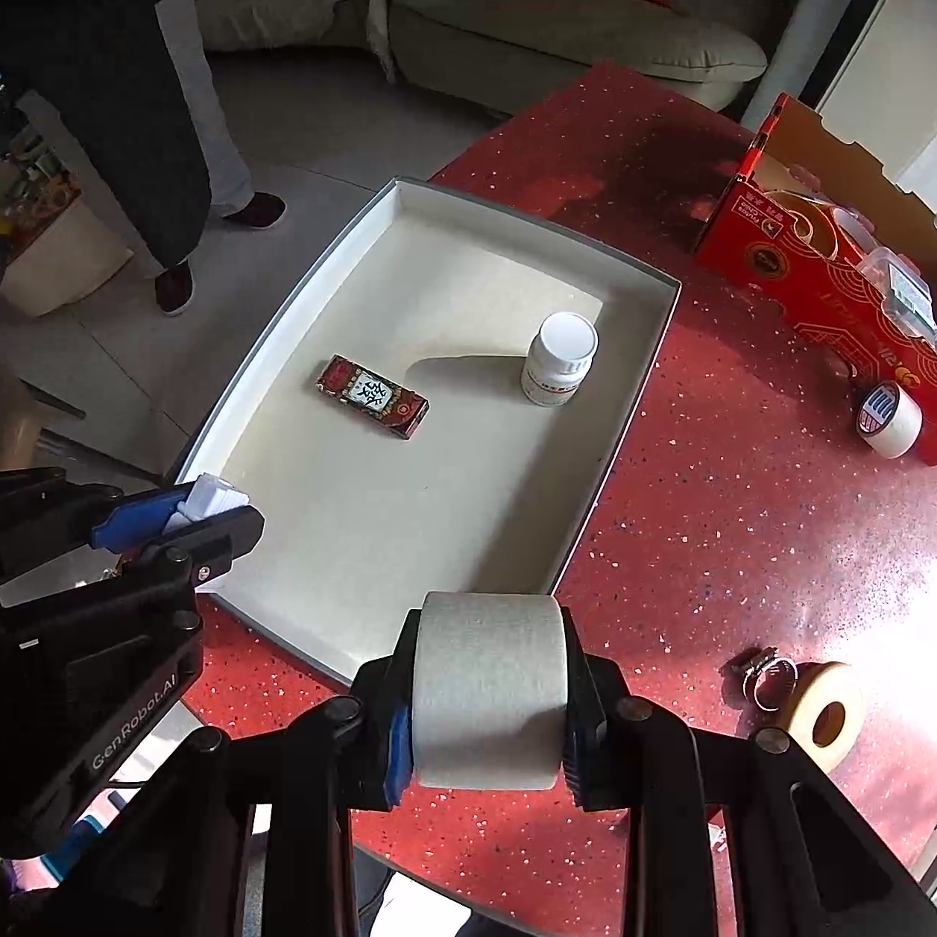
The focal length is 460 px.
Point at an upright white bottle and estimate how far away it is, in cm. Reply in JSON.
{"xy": [559, 360], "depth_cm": 20.5}
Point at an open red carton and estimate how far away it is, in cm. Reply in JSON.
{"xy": [850, 308], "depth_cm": 22.2}
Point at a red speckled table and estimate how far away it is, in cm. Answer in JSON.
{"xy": [745, 516], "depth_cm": 25.6}
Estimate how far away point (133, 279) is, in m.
0.907
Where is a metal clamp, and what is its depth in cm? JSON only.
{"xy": [768, 673], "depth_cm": 23.9}
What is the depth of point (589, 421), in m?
0.259
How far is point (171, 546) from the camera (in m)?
0.112
